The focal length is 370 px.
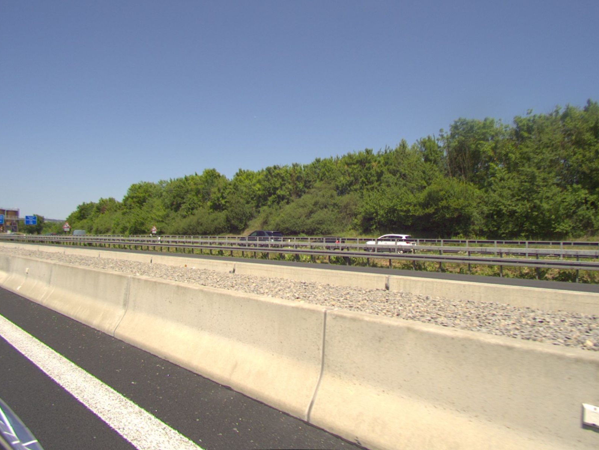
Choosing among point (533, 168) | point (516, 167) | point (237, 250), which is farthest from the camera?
point (516, 167)

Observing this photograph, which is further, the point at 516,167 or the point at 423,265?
the point at 516,167

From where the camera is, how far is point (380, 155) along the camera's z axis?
2282 inches

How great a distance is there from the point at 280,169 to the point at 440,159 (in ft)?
85.8

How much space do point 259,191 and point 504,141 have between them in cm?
3808

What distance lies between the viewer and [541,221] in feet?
110

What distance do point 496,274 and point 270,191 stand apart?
4702cm

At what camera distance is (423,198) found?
38.4 metres

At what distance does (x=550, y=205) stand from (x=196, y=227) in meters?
53.3

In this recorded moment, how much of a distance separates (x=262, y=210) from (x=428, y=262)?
140 ft

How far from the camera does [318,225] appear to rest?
49389mm

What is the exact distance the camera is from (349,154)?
5576 cm

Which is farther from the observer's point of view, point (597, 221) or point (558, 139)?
point (558, 139)

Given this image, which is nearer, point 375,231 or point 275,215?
point 375,231

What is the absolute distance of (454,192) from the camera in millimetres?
36999

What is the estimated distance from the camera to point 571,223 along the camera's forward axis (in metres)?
31.8

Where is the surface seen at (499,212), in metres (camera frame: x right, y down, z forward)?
(18.90, -1.20, 35.41)

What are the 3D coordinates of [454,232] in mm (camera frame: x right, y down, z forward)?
(15436, 746, 37301)

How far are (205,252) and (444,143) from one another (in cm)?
2970

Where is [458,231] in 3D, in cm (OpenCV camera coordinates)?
(1568, 63, 3713)

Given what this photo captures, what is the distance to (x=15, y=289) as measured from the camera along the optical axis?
8.40m

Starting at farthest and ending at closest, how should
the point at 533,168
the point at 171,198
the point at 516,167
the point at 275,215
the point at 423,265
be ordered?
the point at 171,198, the point at 275,215, the point at 516,167, the point at 533,168, the point at 423,265

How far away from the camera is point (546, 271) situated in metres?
16.7
